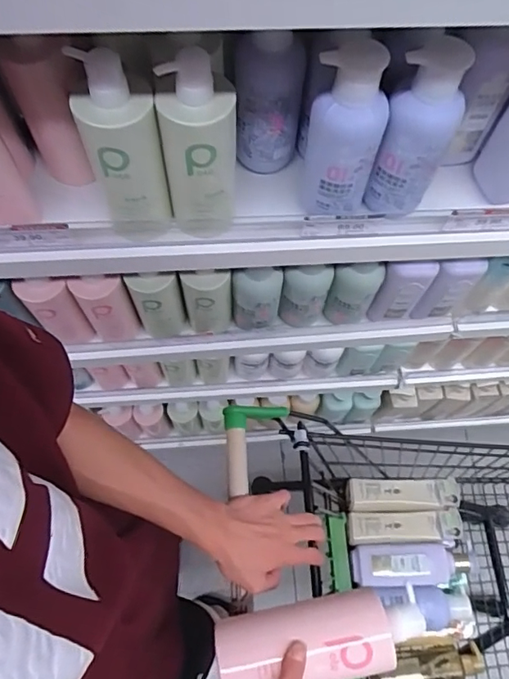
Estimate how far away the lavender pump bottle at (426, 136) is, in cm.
54.4
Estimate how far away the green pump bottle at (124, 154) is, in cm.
53.4
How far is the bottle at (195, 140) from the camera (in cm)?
53.6
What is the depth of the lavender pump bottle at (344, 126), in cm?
54.0
